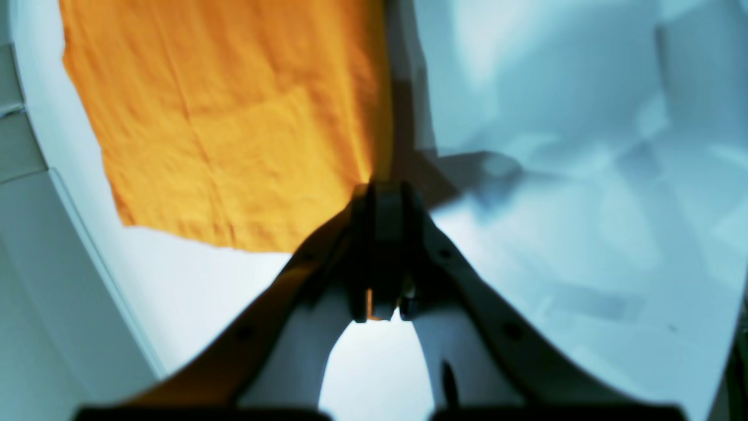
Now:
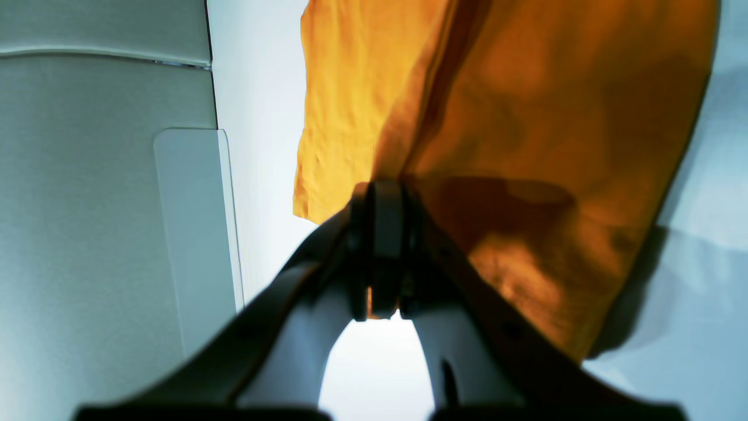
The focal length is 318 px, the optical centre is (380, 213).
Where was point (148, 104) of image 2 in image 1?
out of view
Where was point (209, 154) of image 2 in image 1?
[47, 198]
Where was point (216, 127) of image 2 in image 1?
[46, 168]
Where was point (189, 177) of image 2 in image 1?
[30, 229]
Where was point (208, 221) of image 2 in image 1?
[74, 268]
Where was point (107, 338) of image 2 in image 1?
out of view
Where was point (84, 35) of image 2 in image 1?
out of view
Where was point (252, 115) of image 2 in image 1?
[71, 142]
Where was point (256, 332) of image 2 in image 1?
on the gripper
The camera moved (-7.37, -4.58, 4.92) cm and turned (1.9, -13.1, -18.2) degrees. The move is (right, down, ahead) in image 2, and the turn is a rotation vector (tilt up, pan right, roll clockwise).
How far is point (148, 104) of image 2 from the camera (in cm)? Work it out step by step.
Same point in image 1: out of view, so can't triangulate
Estimated depth ≈ 46.7 cm
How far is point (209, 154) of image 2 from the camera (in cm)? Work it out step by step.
Same point in image 1: (47, 198)
Lens distortion: too large to triangulate
Estimated depth ≈ 52.5 cm
